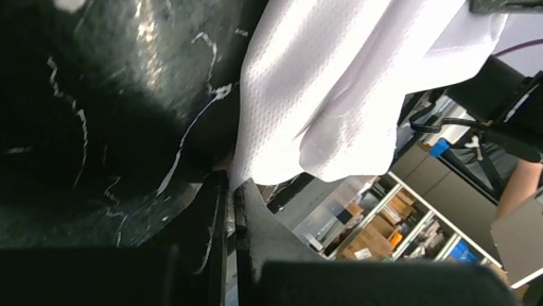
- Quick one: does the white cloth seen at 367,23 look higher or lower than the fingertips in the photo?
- Higher
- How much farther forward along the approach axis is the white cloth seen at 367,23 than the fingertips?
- 8 mm
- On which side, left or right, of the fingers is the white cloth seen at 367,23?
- Right
